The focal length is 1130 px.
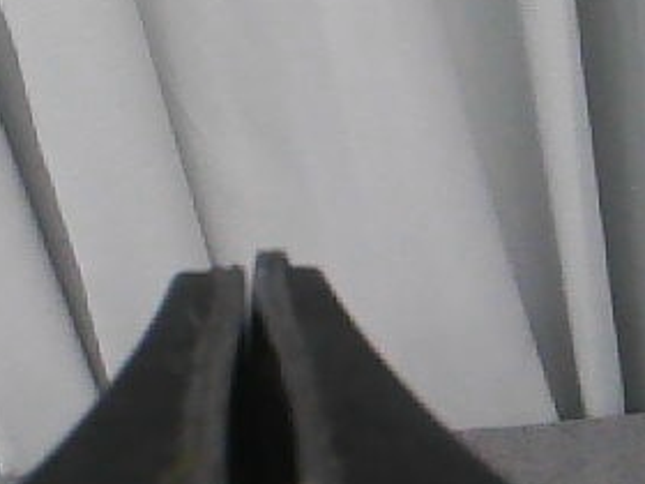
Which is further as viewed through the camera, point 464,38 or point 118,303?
point 118,303

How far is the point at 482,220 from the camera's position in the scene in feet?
2.293

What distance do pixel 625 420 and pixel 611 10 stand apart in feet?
0.852

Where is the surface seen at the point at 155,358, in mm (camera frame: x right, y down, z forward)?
(-14, 10, 99)

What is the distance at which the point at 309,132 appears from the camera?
679 mm

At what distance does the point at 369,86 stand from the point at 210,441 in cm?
58.3

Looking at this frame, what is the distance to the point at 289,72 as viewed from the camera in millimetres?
660

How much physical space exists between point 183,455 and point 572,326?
2.238ft

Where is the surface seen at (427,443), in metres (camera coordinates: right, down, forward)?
(0.007, 0.014, 0.086)

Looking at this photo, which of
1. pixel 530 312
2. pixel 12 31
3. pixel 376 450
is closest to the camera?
pixel 376 450

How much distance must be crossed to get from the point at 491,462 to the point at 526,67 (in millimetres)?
245

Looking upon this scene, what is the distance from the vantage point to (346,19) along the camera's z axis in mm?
638

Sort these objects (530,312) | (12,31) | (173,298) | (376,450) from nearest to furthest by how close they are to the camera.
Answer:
1. (376,450)
2. (173,298)
3. (12,31)
4. (530,312)

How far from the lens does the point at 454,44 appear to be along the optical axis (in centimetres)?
66.6

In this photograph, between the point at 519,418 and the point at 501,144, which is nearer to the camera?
the point at 501,144

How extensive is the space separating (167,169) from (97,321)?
113 mm

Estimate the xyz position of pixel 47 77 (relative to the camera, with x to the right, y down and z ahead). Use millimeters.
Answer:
(-159, -94, 638)

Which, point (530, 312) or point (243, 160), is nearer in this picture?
point (243, 160)

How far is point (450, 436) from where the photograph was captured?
0.087 m

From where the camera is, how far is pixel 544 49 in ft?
2.125

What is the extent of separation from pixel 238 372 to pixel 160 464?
2.4 cm

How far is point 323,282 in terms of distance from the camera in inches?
4.51

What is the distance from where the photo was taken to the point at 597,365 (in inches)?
29.61
